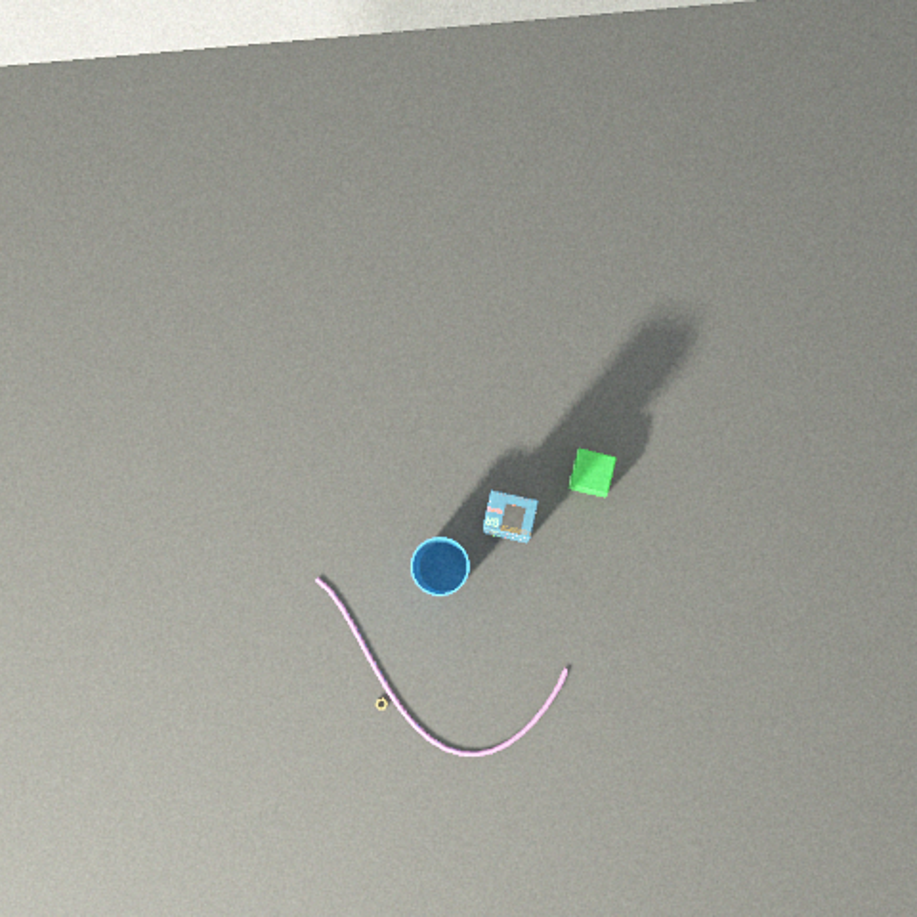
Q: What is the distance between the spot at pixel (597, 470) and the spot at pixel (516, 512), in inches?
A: 5.0
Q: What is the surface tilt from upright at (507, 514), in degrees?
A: 90
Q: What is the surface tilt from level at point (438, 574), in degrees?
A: 1
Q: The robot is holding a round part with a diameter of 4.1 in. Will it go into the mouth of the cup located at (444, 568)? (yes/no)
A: no
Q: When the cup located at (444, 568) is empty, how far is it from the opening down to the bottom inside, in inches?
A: 2.4
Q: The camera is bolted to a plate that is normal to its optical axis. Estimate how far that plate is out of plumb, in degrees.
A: 83
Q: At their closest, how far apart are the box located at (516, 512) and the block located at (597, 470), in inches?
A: 1.5
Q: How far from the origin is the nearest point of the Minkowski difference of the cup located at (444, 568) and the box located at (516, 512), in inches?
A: 0.9
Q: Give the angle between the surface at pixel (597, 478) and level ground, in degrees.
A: 1
